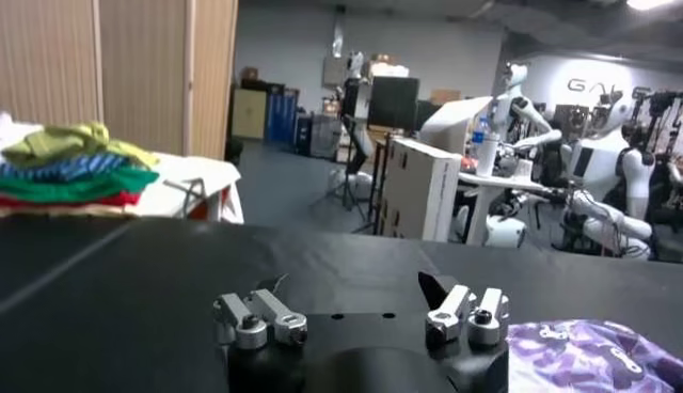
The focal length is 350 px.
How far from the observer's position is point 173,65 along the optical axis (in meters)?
1.907

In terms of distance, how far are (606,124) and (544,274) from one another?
5.607ft

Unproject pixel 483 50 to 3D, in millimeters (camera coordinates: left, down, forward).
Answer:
(-2698, -2792, 6635)

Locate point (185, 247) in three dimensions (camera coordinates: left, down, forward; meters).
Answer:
(0.240, 0.075, 0.534)

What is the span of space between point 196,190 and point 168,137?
1.366 m

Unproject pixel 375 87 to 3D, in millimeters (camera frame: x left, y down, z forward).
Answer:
(-212, -714, 2267)

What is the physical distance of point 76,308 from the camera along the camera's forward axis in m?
0.369

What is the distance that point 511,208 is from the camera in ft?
7.375

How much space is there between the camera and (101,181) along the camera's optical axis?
618 mm

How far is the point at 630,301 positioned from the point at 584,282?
0.063 meters

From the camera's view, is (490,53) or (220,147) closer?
(220,147)

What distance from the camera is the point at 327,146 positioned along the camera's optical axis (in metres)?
6.304

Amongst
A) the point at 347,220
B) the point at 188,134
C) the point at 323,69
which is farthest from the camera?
the point at 323,69

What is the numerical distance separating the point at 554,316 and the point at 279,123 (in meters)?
7.146

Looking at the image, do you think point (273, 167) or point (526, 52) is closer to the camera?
point (273, 167)

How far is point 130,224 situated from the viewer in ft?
1.925

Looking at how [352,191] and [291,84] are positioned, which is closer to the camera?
[352,191]

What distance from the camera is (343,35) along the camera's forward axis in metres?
6.723

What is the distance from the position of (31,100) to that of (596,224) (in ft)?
10.012

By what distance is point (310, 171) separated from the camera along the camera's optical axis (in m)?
5.101

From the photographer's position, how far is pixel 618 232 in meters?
1.745

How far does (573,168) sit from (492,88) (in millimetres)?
5432

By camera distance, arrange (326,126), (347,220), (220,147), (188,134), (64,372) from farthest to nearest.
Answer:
1. (326,126)
2. (347,220)
3. (220,147)
4. (188,134)
5. (64,372)
